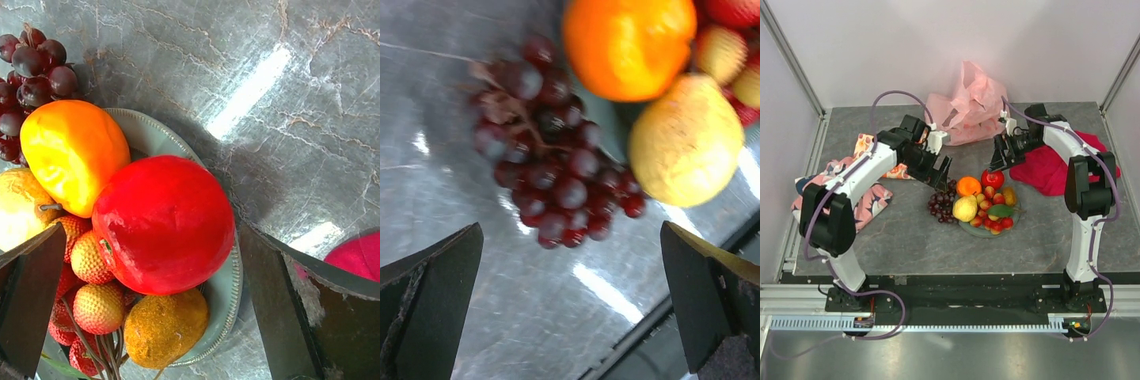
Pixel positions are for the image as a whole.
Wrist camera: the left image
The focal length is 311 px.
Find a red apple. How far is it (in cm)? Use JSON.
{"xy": [169, 214], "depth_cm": 15.0}
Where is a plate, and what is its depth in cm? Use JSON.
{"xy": [165, 136], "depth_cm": 20.7}
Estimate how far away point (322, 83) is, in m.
0.160
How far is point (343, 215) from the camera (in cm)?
16.7
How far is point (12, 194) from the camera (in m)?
0.241
